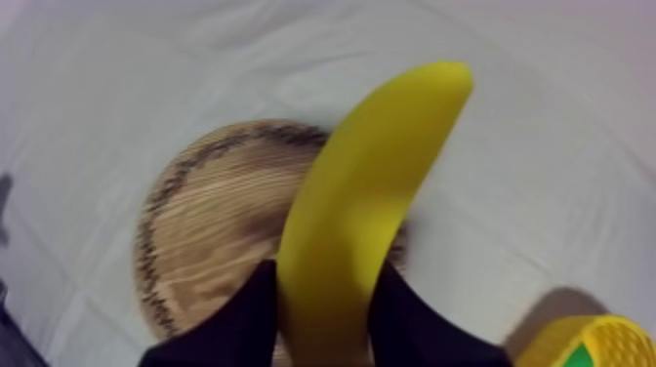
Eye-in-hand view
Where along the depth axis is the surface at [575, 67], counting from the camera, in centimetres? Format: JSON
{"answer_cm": 41.8}
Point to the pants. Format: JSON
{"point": null}
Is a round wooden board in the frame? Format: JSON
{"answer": true}
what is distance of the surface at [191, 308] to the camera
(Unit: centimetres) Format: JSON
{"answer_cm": 38.5}
